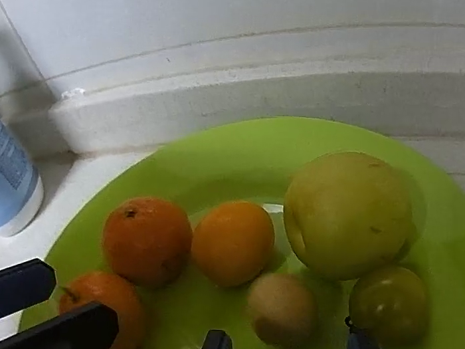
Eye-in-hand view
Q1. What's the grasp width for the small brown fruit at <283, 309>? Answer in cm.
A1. It measures about 2.5 centimeters.

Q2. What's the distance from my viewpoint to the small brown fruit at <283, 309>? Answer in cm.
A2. It's 14.3 centimeters away.

